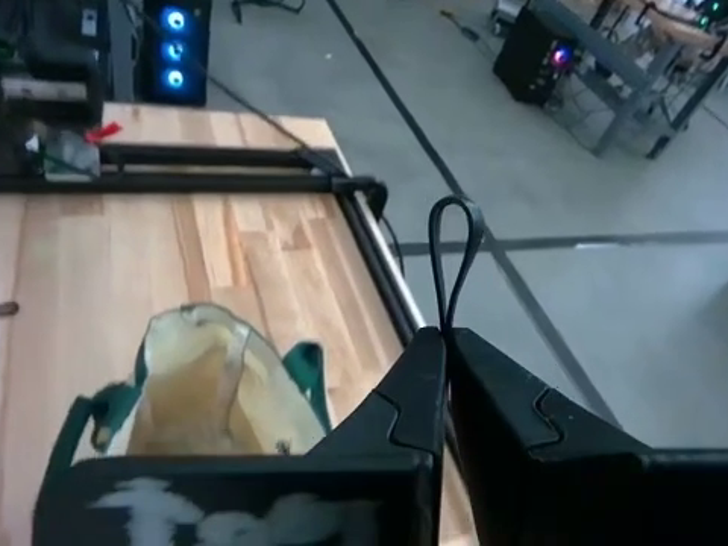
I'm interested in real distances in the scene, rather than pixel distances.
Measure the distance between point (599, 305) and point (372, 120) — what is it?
1479 mm

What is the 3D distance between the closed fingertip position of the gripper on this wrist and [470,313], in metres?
1.795

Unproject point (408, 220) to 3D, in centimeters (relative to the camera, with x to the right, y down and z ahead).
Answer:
(19.8, -22.7, 213.2)

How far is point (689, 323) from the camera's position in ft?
7.110

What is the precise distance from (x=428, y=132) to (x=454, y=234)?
0.837 meters

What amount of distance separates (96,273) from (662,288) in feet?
8.184

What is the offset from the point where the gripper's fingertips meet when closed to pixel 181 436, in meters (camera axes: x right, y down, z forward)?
(-0.157, 0.105, 0.276)

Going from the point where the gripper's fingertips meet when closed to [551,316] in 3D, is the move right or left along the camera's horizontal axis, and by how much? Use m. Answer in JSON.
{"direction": "right", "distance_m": 0.750}

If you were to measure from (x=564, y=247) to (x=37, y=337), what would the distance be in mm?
2257

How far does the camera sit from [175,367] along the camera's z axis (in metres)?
0.330

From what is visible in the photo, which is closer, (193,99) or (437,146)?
(193,99)

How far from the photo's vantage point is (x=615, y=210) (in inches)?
106.55

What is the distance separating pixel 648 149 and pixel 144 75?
126.54 inches

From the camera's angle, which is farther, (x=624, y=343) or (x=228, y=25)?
(x=228, y=25)

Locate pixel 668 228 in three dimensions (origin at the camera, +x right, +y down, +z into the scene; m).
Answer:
(1.784, -0.263, 2.729)

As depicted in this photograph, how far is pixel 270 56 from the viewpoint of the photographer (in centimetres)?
279.9

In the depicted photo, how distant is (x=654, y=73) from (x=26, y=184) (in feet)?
10.865

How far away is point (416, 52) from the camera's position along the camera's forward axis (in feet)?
11.257

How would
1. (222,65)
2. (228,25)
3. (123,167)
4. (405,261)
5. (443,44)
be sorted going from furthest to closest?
(443,44) > (228,25) > (222,65) > (405,261) > (123,167)

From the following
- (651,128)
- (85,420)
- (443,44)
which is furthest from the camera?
(443,44)

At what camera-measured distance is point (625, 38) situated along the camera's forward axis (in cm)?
320.7

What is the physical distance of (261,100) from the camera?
97.25 inches

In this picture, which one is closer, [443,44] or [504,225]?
[504,225]

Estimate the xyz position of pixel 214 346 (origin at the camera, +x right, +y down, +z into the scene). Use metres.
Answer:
(-0.101, 0.050, 0.346)

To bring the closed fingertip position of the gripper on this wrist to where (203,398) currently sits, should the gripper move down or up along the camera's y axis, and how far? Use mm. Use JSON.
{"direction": "down", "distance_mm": 74}

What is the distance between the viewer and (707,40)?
2663 millimetres

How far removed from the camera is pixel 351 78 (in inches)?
113.57
